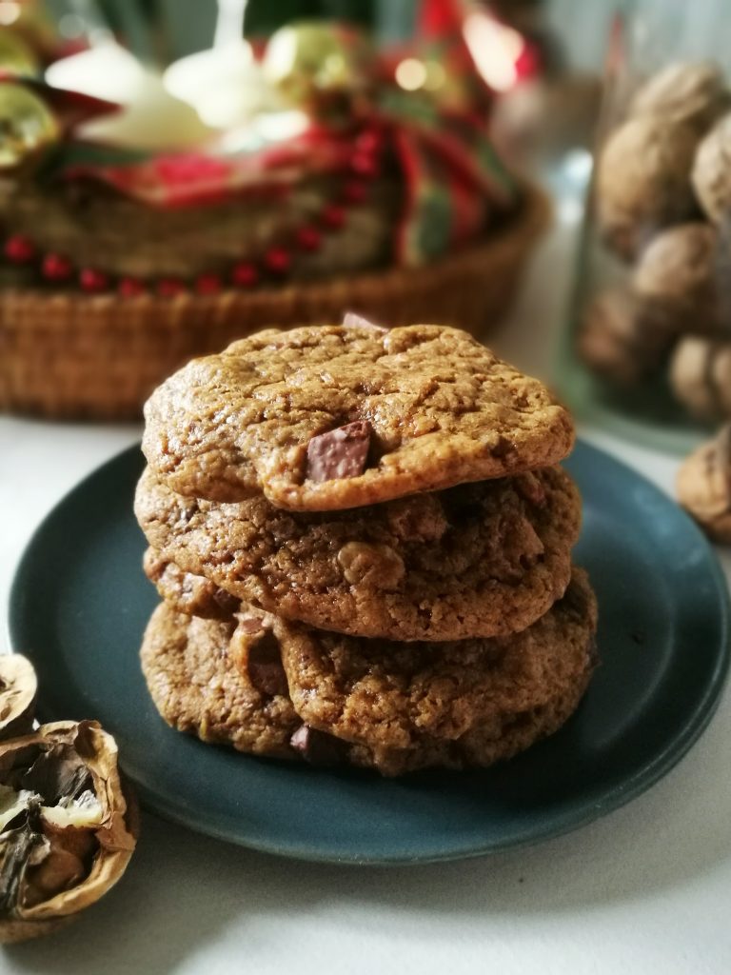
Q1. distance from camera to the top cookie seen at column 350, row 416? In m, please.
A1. 0.294 metres.

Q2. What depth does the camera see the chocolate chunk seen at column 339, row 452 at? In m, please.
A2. 0.281 metres.

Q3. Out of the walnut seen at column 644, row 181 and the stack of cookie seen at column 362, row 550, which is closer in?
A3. The stack of cookie.

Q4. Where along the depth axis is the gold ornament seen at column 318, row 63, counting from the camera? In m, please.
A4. 0.477 metres.

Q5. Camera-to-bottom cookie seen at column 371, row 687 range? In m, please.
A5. 0.300 metres.

